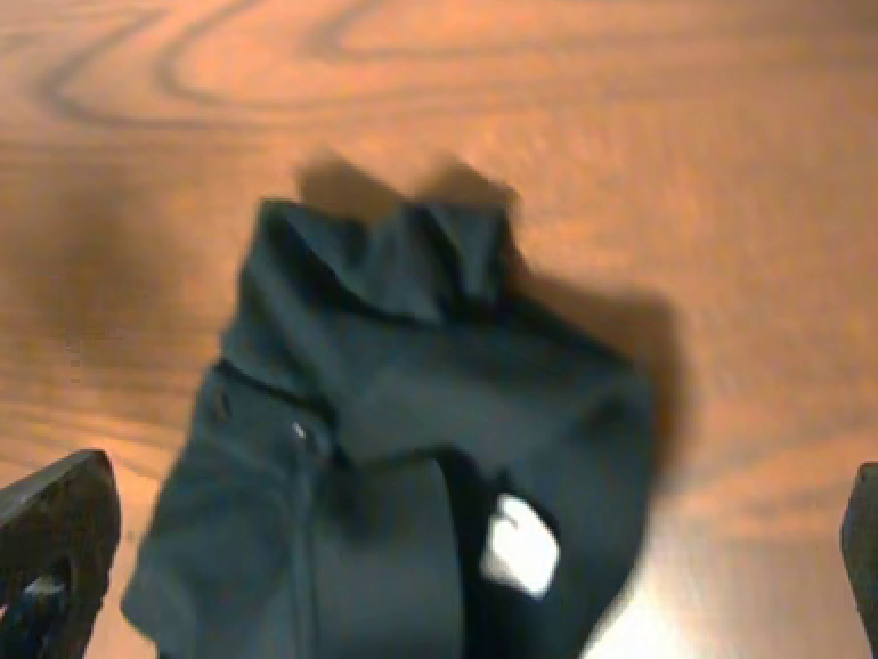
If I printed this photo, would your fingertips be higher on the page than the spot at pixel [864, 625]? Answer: Yes.
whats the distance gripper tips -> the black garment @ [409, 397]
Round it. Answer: Around 20 cm to the black garment @ [409, 397].
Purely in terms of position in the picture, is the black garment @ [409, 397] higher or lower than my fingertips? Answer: The black garment @ [409, 397] is higher in the picture.
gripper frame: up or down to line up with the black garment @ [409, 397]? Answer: Go down.
